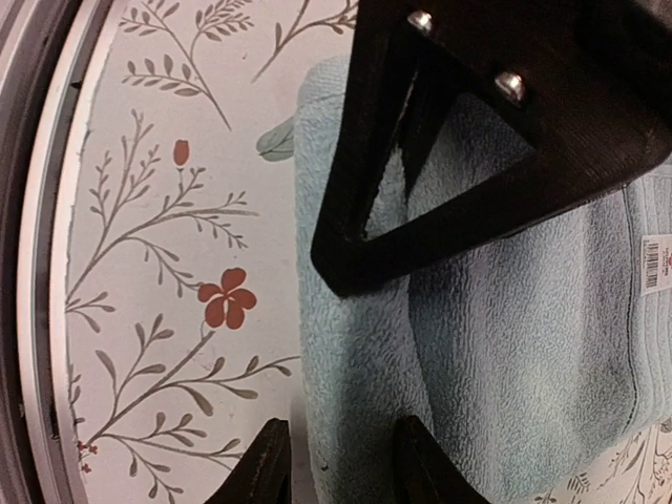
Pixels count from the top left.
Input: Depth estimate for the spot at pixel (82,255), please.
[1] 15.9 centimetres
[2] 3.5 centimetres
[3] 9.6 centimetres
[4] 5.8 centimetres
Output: [3]
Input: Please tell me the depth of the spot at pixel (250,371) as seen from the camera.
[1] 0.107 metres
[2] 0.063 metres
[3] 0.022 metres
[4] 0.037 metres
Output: [1]
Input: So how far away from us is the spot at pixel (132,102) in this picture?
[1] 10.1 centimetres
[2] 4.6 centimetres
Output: [1]
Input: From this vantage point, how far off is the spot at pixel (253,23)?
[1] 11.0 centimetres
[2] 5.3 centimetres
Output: [1]
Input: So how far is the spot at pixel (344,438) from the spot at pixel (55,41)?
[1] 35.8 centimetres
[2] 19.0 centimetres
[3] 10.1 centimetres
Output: [2]
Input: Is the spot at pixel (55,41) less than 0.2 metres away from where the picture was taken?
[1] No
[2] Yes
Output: [2]
